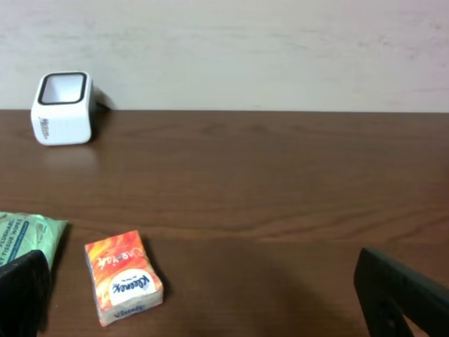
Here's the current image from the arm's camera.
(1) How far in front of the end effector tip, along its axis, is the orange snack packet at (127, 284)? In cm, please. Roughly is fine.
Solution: 11
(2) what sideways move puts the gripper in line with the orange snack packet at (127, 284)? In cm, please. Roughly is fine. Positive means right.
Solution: -6
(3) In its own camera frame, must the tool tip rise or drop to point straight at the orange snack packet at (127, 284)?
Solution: down
